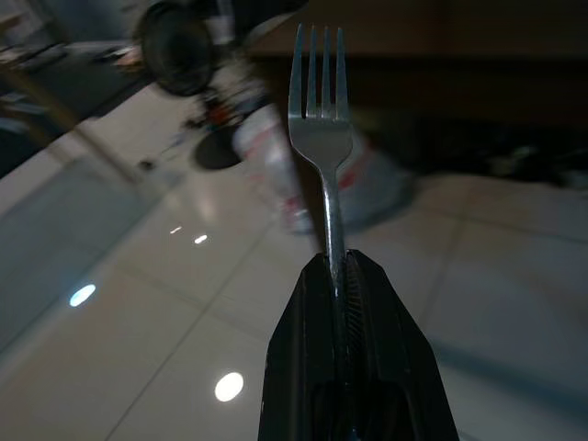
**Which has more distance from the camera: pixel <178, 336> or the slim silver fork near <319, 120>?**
pixel <178, 336>

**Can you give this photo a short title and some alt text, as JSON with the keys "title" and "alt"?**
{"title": "Fork in the Gripper", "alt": "A dark gripper holds a metal fork upright, with a blurry, dim room and a glossy tiled floor behind it."}

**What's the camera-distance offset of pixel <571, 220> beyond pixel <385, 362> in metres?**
0.926

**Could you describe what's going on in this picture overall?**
A dark gripper holds up a metal utensil in a dimly lit room. Behind it, out of focus, are a shiny tiled floor with bright light reflections, a whitish bag-like bundle with red marks, and what looks like a round fan near the top left.

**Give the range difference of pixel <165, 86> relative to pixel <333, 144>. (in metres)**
1.253

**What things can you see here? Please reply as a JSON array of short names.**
["metal fork", "dark gripper", "shiny tiled floor", "whitish bag-like bundle with red marks", "round fan-like object", "brown furniture-like surface"]

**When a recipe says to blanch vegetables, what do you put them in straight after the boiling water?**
Ice-cold water

